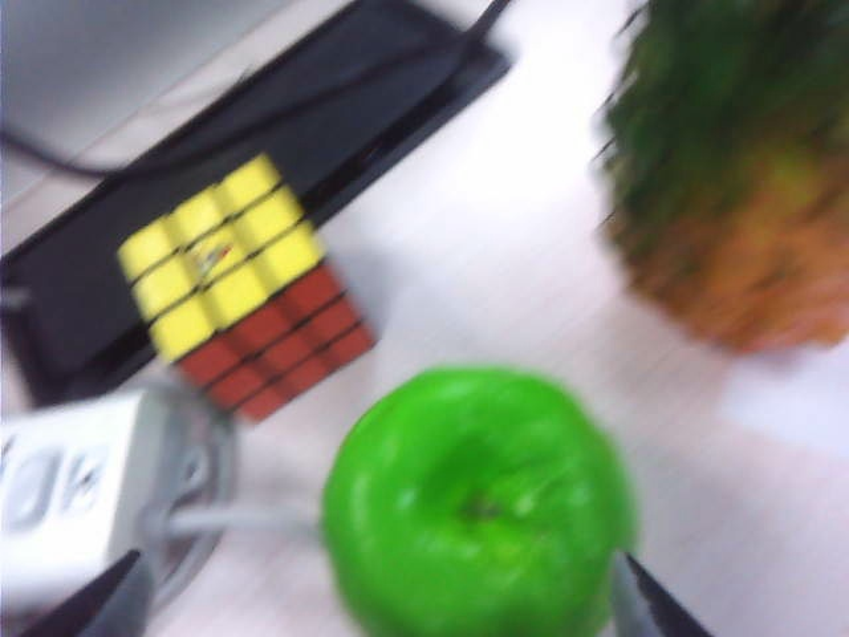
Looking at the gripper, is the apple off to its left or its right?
right
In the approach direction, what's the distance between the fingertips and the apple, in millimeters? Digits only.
31
